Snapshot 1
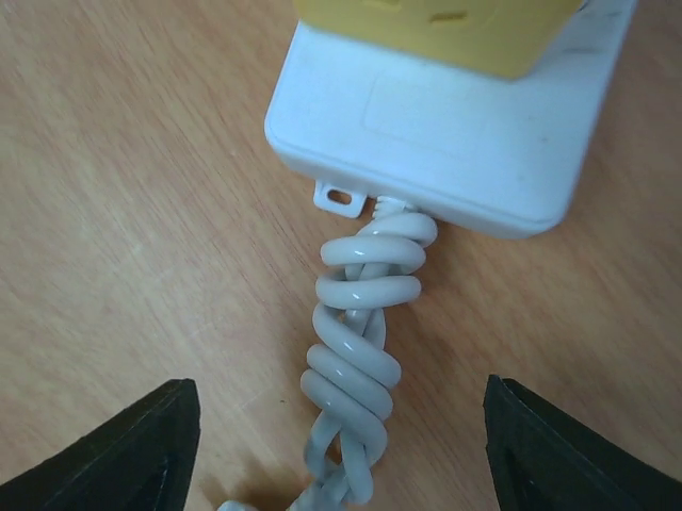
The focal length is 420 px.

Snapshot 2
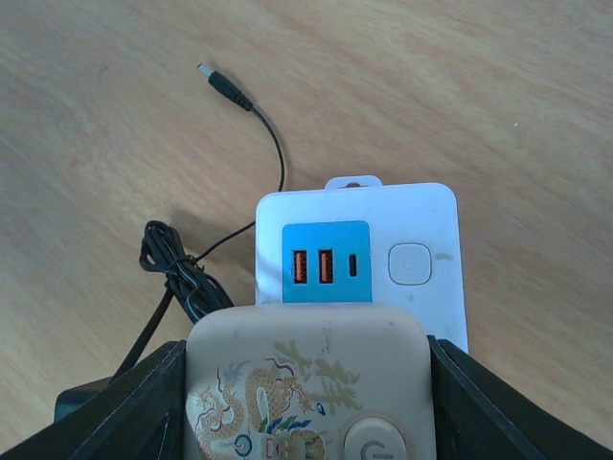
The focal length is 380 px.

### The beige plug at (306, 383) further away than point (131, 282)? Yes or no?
No

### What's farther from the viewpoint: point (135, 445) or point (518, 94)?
Point (518, 94)

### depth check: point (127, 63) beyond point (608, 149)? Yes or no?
Yes

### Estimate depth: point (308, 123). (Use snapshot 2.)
7.3 inches

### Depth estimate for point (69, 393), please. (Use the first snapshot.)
5.6 inches

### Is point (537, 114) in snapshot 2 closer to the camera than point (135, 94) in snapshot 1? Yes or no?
No

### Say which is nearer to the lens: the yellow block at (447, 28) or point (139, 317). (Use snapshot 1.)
The yellow block at (447, 28)

